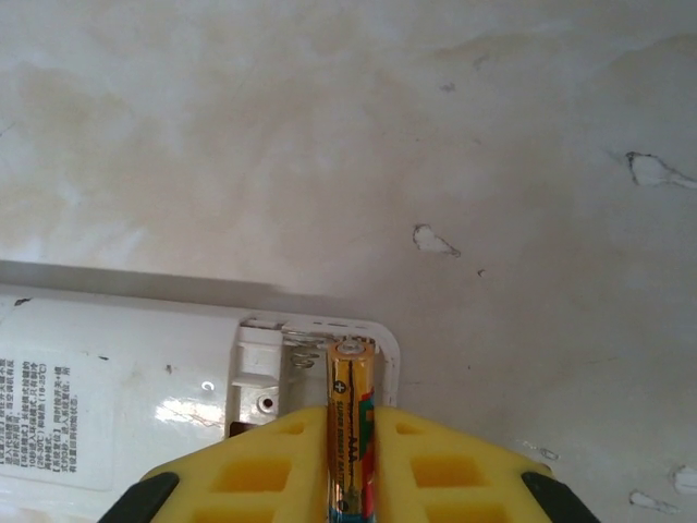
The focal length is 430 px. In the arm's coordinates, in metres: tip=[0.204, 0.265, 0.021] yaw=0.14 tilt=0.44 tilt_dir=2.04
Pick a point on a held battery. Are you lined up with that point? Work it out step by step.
Held battery: pixel (351, 372)
Spot straight below the gripper: (351, 428)
Offset right in the image ≈ 0.001 m
Offset up in the image ≈ 0.014 m
Image right, in the arm's axes = (cos(yaw), sin(yaw)) = (cos(0.14), sin(0.14)) = (0.990, 0.140)
Image up, in the arm's axes = (-sin(yaw), cos(yaw)) = (-0.140, 0.990)
Move = offset right × image right + offset up × image up = 0.001 × (0.990, 0.140) + 0.014 × (-0.140, 0.990) = (-0.001, 0.014) m
Goal = tip + move = (0.204, 0.265) + (-0.001, 0.014) = (0.203, 0.279) m
Length of the move = √((-0.001)² + 0.014²) = 0.014 m
Lined up (within 0.02 m)? 0.014 < 0.02, so yes
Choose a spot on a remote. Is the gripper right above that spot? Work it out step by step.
Remote: pixel (121, 376)
Spot straight below the gripper: (351, 428)
Offset right in the image ≈ -0.052 m
Offset up in the image ≈ 0.010 m
Image right, in the arm's axes = (cos(yaw), sin(yaw)) = (cos(0.14), sin(0.14)) = (0.990, 0.140)
Image up, in the arm's axes = (-sin(yaw), cos(yaw)) = (-0.140, 0.990)
Move = offset right × image right + offset up × image up = -0.052 × (0.990, 0.140) + 0.010 × (-0.140, 0.990) = (-0.053, 0.003) m
Goal = tip + move = (0.204, 0.265) + (-0.053, 0.003) = (0.151, 0.268) m
Length of the move = √((-0.053)² + 0.003²) = 0.053 m
Lined up (within 0.02 m)? 0.053 ≥ 0.02, so no
